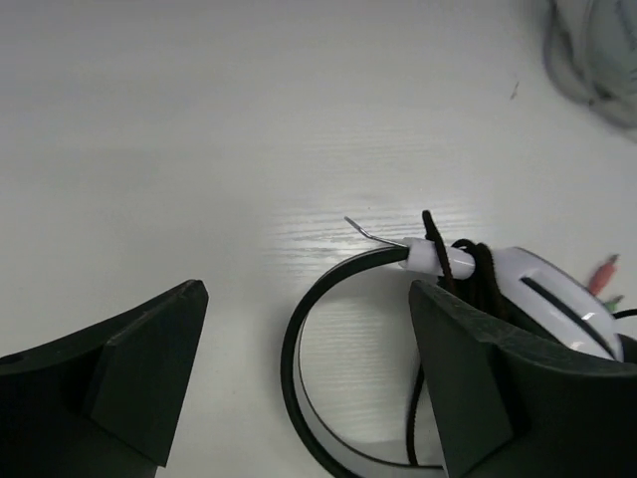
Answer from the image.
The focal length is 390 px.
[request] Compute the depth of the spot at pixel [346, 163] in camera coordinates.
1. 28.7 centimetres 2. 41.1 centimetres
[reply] 1
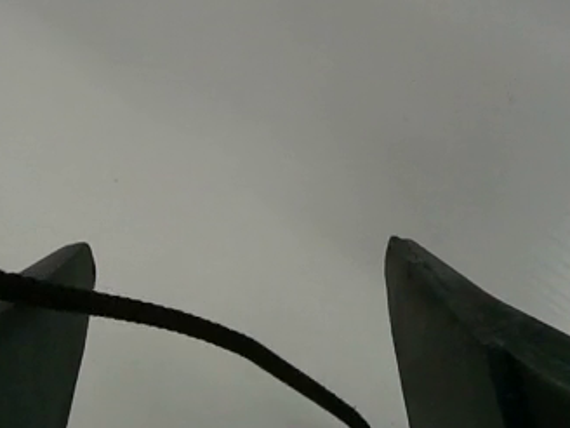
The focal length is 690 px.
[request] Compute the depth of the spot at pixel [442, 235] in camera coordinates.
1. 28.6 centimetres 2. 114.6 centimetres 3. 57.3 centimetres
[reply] 1
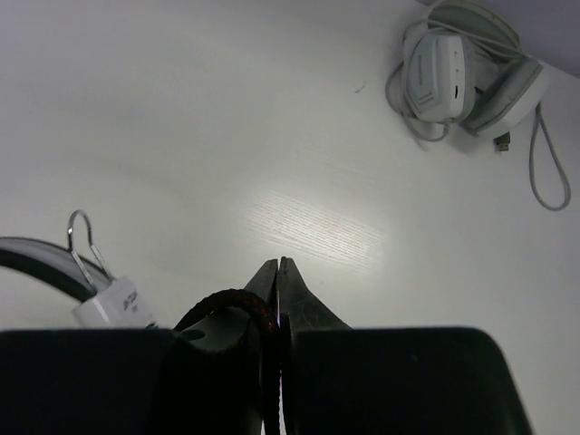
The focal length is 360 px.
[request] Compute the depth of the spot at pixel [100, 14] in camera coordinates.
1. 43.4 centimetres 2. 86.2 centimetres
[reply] 1
